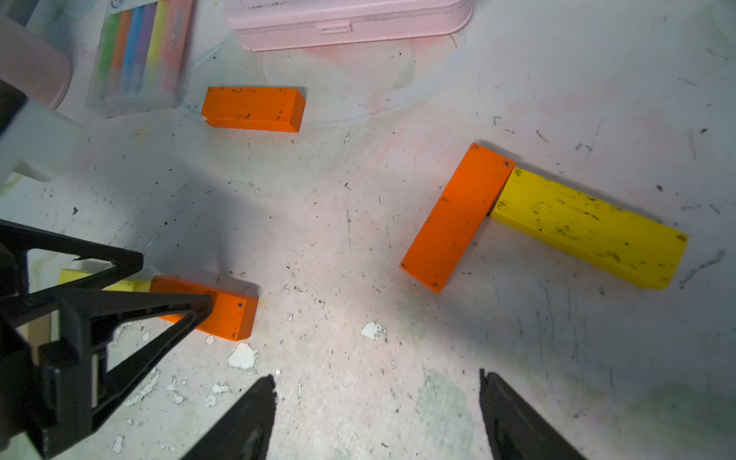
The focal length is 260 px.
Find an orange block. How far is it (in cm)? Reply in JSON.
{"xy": [473, 189], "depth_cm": 15.9}
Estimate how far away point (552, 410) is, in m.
0.143
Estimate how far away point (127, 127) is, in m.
0.271
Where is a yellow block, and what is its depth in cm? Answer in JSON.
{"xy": [607, 235], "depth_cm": 13.9}
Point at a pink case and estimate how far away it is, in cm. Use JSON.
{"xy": [272, 24], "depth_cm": 20.6}
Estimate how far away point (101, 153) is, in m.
0.273
